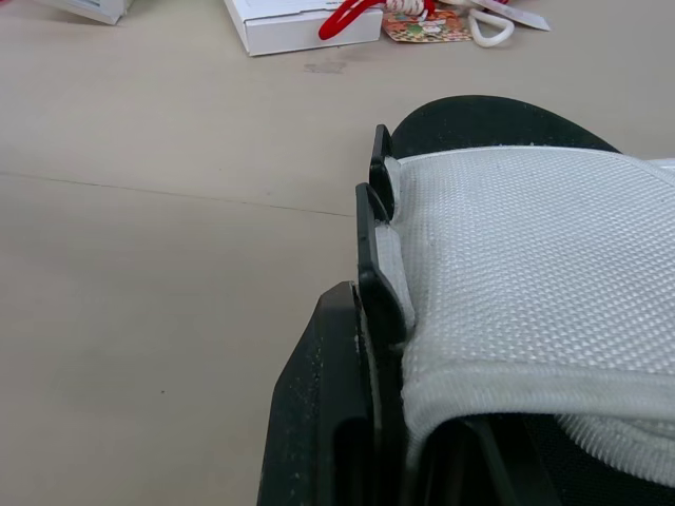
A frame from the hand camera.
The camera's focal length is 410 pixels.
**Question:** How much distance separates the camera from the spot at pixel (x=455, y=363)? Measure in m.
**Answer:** 0.060

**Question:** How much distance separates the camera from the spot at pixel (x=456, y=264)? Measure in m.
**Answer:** 0.077

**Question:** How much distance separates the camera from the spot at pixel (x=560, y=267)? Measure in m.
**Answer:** 0.077

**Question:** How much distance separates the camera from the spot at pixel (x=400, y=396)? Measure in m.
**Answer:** 0.062

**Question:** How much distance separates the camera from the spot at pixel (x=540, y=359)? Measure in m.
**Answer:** 0.060

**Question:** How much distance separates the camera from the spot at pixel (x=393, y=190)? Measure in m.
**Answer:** 0.102

